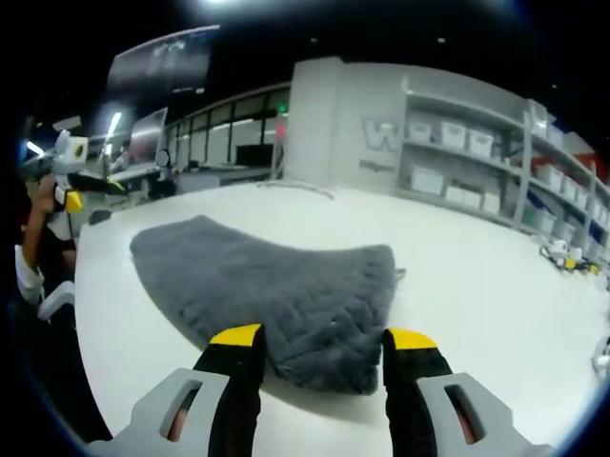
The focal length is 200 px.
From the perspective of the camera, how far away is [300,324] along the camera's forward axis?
0.120 m

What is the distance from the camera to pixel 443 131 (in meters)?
1.527

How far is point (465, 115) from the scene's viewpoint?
5.287ft

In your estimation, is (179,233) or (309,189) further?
(309,189)

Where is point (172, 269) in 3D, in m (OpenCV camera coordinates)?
(-0.153, 0.034, 0.171)

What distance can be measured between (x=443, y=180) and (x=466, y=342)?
7.650ft

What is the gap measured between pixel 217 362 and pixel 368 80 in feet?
10.575

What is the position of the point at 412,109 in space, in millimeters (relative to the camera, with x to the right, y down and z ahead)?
(1216, -1658, 2021)

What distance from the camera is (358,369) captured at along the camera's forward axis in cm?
9.2

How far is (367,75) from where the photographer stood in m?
2.166

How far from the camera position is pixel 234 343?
8.3cm

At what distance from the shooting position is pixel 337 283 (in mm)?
164

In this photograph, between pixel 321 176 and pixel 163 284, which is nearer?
pixel 163 284

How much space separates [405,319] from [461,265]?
219 mm

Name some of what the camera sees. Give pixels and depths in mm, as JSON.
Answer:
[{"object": "towel", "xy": [267, 276], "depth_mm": 175}]

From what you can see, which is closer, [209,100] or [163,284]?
[163,284]

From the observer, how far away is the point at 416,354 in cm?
7.4

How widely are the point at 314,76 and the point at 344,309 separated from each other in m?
3.227
